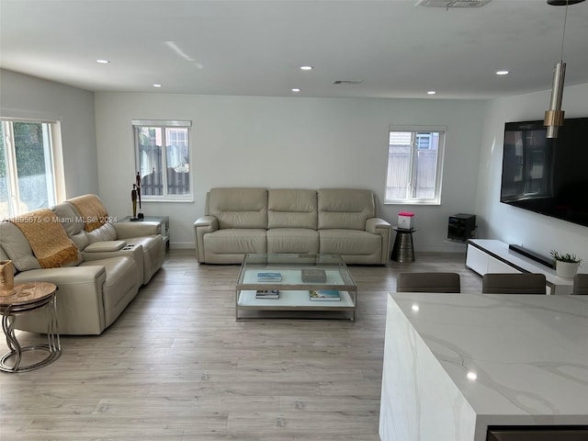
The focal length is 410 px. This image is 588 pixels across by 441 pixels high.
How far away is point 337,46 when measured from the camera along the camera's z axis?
2.95m

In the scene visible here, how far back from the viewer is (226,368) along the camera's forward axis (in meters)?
3.29

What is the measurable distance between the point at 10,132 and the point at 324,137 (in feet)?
13.7

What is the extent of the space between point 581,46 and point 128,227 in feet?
17.0

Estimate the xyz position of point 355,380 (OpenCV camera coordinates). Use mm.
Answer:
(466, 1223, 3146)

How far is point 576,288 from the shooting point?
2.83 metres

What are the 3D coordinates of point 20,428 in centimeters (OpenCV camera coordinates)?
(-171, 130, 257)

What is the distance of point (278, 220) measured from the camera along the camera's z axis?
641cm

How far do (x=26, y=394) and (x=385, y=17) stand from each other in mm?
3413

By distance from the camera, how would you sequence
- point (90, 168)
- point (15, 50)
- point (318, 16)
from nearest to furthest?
point (318, 16)
point (15, 50)
point (90, 168)

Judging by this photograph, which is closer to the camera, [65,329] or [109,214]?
[65,329]

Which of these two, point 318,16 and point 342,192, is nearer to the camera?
point 318,16

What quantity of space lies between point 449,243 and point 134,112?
552 cm

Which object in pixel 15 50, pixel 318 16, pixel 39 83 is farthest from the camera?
pixel 39 83

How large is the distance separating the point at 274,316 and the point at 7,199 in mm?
3148

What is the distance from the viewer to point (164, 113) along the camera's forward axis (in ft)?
21.1

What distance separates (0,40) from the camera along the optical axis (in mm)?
2969

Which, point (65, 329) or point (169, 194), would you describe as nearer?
point (65, 329)

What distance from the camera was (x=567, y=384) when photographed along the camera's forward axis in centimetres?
148

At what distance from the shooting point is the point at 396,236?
21.2 ft

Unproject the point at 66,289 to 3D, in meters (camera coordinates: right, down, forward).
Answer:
(-1.99, 0.61, 3.61)

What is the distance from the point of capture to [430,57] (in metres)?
3.25

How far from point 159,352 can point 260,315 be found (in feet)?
3.65
